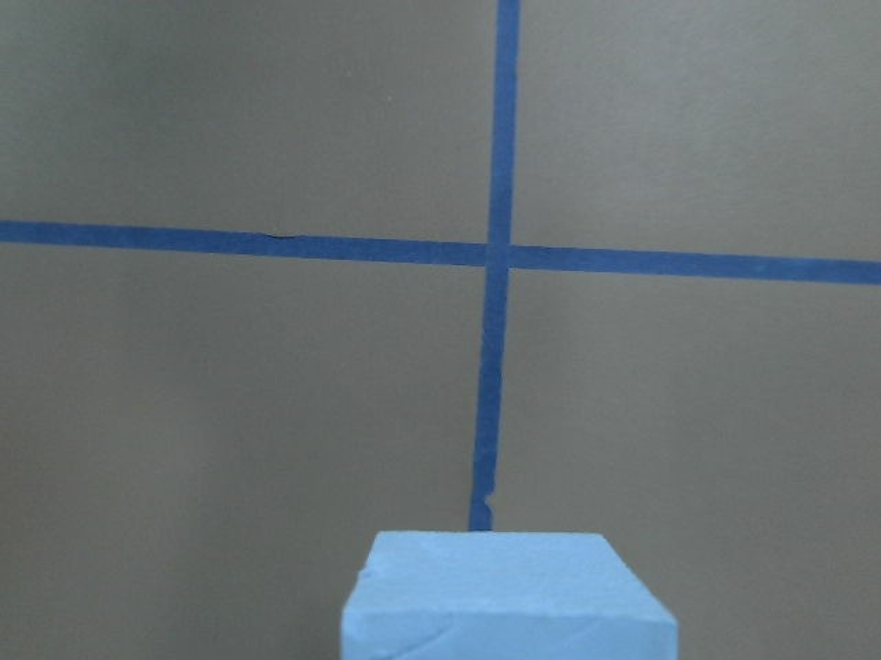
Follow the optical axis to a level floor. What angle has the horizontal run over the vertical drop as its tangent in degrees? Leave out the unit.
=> 5
